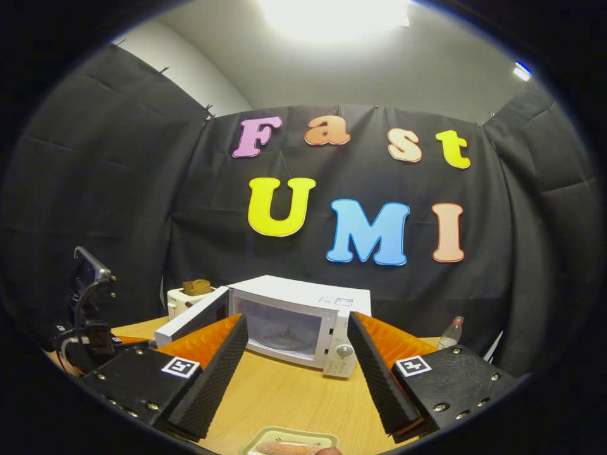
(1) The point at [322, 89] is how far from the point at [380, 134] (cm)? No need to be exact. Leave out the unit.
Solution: 178
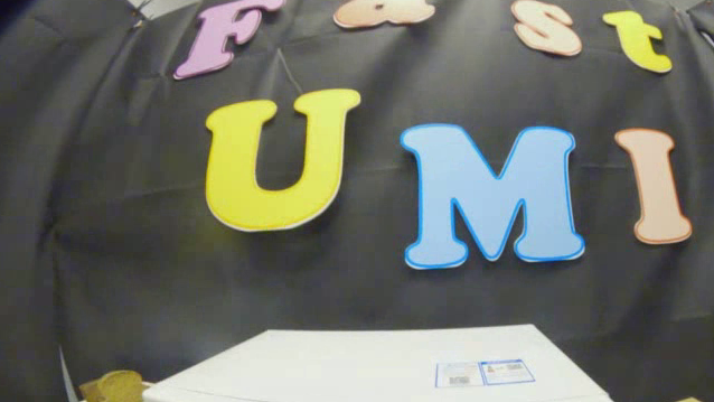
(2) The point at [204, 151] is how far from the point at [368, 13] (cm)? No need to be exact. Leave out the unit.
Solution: 57
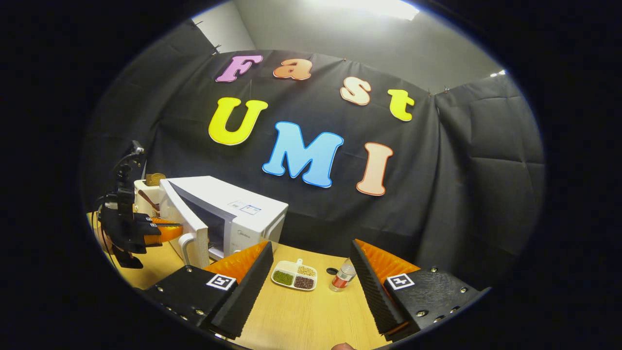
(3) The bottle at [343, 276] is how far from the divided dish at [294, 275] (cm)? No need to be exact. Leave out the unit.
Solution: 17
